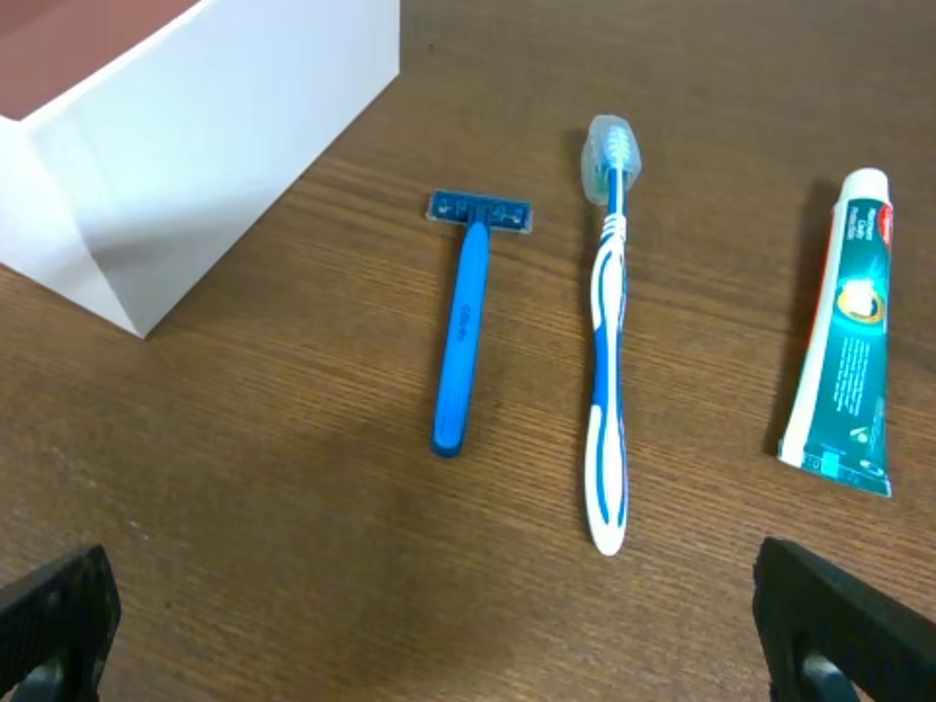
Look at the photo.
Would tapping the toothpaste tube from the right move it closer to the middle of the image?
(A) no
(B) yes
(B)
Which direction, left or right, do you sweep the toothpaste tube to get it closer to the gripper, as the camera sees it?
(A) right
(B) left
(B)
